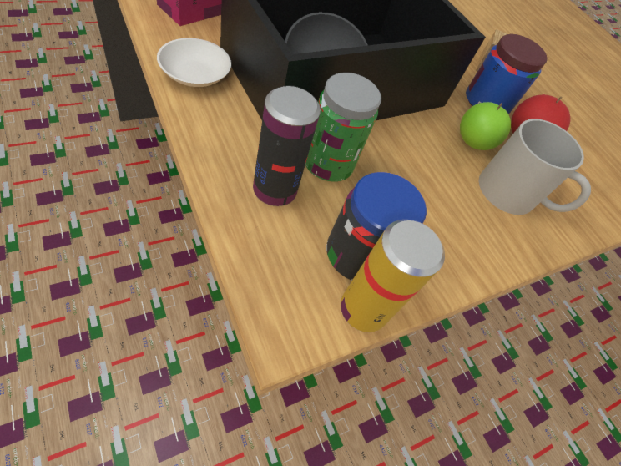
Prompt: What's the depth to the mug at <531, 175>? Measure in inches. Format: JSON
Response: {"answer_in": 20}

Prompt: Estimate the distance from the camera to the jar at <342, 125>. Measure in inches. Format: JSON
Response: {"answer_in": 17}

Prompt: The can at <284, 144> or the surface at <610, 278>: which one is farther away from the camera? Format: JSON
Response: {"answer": "surface at <610, 278>"}

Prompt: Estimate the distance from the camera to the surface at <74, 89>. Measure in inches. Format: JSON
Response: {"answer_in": 65}

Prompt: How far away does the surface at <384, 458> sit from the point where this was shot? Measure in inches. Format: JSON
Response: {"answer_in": 45}

